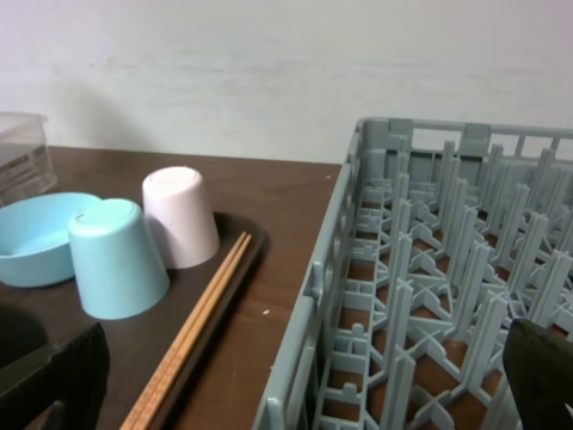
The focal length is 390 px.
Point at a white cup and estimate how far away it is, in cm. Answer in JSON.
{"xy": [177, 207], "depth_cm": 35.8}
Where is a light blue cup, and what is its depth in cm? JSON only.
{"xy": [122, 278], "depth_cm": 31.3}
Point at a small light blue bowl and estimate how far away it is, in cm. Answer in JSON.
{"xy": [16, 240], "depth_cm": 40.4}
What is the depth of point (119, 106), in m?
0.640
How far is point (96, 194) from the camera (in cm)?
53.4
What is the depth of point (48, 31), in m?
0.600
